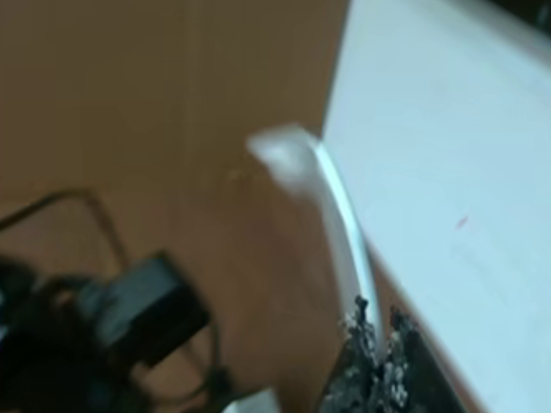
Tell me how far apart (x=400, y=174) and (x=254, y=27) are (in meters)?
0.290

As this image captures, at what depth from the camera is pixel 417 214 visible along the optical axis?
2.268 ft

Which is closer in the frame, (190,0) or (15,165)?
(190,0)

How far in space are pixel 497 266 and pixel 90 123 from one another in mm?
556

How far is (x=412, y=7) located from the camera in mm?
657

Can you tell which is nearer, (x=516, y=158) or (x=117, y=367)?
(x=117, y=367)

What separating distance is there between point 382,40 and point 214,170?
1.110ft

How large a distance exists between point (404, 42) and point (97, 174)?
470mm

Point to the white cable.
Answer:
[339,219]

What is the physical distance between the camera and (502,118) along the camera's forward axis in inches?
21.17

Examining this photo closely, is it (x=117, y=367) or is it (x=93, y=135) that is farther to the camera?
(x=93, y=135)

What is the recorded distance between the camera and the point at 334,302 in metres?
0.702

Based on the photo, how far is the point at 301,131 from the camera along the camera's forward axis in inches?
35.48

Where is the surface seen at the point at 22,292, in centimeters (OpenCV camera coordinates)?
(-14.2, 4.9, 33.9)

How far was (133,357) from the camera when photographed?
14.97 inches

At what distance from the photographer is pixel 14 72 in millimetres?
693

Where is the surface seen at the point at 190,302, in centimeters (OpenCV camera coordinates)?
(-5.7, 6.6, 39.3)

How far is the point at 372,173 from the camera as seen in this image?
0.780m
